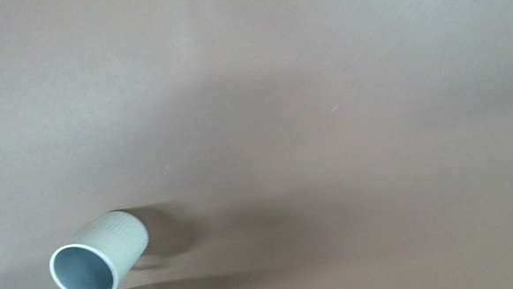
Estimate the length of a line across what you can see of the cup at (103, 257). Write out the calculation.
True span: about 7.5 cm
Opposite edges: (79, 233), (123, 277)
Span in the image = sqrt((123 - 79)^2 + (277 - 233)^2) = 62 px
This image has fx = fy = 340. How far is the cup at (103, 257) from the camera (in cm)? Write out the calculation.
Distance from the camera = focal length * true span / span in the image = 340 * 7.5 / 62 = 41.1 cm
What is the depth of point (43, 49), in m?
0.402
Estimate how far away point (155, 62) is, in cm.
39.8
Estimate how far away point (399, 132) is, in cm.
40.8
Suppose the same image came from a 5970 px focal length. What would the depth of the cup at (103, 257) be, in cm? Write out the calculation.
Distance from the camera = focal length * true span / span in the image = 5970 * 7.5 / 62 = 722.2 cm
